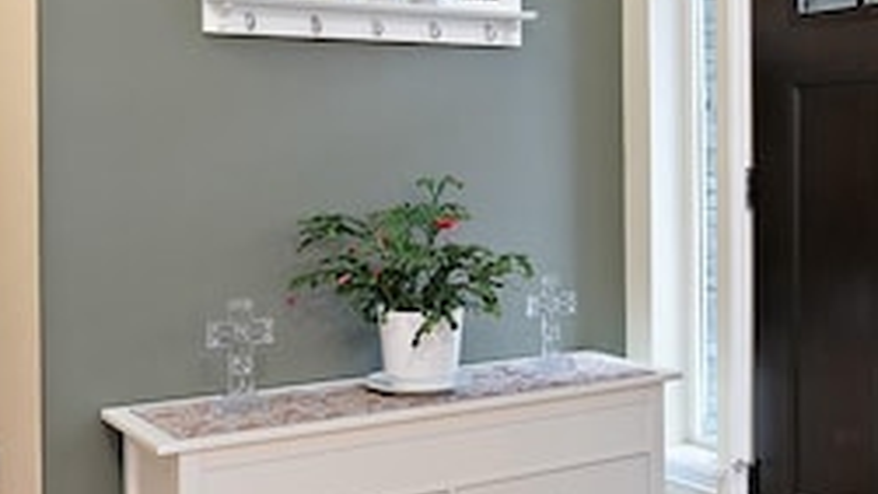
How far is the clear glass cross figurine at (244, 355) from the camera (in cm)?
315.8
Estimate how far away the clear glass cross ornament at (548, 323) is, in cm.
373.2
